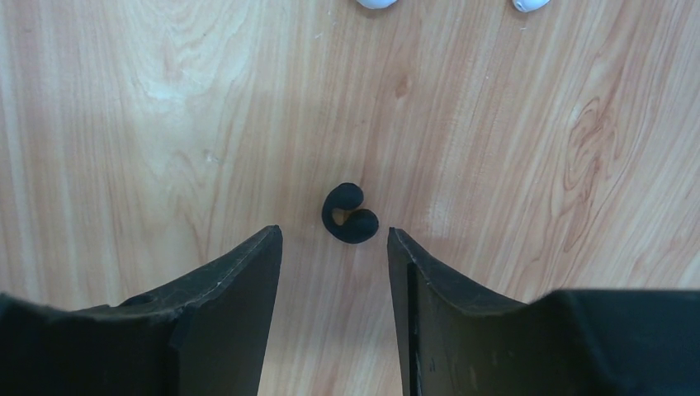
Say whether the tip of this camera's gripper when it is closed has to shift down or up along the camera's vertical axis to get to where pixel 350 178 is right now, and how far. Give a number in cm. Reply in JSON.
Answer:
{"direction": "up", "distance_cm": 2.6}

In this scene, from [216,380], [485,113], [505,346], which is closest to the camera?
[505,346]

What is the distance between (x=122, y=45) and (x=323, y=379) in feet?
0.595

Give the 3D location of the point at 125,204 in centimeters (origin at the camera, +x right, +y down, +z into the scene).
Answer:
(-9.0, 0.3, 14.3)

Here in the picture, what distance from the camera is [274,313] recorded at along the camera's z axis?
0.174m

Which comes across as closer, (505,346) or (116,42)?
(505,346)

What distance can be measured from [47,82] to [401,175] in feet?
0.460

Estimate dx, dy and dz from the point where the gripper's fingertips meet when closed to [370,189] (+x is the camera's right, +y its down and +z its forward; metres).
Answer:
(0.017, -0.021, 0.012)

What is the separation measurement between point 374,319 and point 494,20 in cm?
15.2

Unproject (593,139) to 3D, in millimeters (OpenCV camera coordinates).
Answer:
(123, -28, 175)

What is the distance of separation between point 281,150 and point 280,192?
1.9cm

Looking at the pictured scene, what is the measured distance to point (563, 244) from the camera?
0.194 m

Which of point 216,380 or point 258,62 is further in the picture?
point 258,62

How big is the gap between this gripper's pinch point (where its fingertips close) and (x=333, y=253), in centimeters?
2.2

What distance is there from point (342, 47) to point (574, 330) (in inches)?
5.17

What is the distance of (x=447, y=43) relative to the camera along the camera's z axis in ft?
0.482

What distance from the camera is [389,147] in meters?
0.157

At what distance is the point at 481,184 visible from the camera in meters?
0.172

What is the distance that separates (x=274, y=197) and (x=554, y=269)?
161 mm

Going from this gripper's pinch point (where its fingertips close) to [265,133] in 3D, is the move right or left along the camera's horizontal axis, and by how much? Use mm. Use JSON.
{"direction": "left", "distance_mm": 27}

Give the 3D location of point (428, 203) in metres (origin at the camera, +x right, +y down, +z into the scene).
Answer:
(0.039, 0.004, 0.170)

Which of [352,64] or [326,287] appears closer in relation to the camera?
[352,64]

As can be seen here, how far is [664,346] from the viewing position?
0.100 feet

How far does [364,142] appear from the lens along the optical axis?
15.4 cm

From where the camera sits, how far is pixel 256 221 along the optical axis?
157 millimetres

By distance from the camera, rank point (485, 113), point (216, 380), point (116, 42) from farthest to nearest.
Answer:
point (485, 113) > point (116, 42) > point (216, 380)

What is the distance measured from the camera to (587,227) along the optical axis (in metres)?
0.193
